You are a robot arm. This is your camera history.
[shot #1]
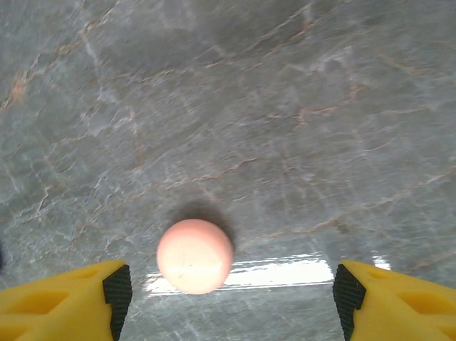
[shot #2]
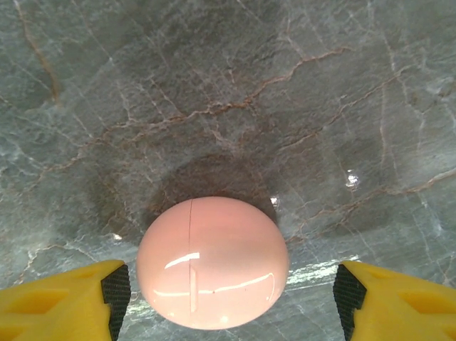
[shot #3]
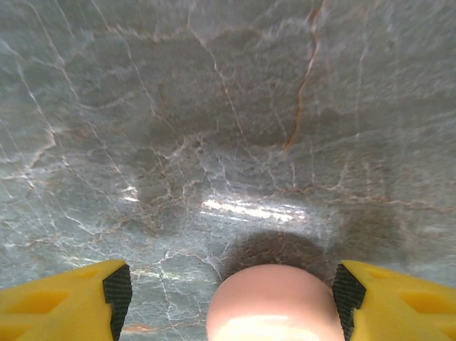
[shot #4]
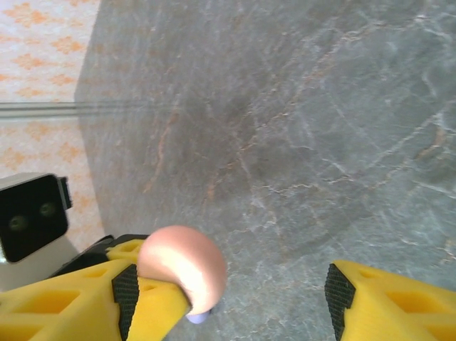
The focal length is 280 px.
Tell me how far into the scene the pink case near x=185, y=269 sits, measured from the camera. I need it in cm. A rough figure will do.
Somewhere near 13 cm.

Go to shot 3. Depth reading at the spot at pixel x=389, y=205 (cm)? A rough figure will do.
The depth is 9 cm.

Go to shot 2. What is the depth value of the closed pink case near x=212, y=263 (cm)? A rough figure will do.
Close to 8 cm.

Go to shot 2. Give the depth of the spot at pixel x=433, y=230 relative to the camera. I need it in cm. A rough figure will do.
That's 10 cm.

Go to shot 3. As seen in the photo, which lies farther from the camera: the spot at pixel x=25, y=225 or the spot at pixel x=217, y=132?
The more distant is the spot at pixel x=25, y=225.

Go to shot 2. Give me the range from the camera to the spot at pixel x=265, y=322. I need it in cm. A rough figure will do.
12 cm, roughly.

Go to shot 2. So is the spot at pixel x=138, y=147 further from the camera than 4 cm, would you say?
Yes

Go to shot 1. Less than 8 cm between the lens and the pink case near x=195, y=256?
No

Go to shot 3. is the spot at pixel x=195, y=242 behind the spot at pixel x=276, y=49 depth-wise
Yes

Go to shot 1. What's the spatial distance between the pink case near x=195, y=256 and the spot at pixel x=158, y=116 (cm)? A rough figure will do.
Somewhere around 9 cm.

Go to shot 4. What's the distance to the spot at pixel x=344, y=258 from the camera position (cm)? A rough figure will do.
That's 17 cm.

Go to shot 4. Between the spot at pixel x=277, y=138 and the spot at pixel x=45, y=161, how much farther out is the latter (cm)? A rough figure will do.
That's about 53 cm.

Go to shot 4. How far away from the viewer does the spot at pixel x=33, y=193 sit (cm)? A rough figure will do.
It's 16 cm away.

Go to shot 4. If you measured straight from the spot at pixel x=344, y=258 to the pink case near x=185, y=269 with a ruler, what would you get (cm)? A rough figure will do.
~10 cm

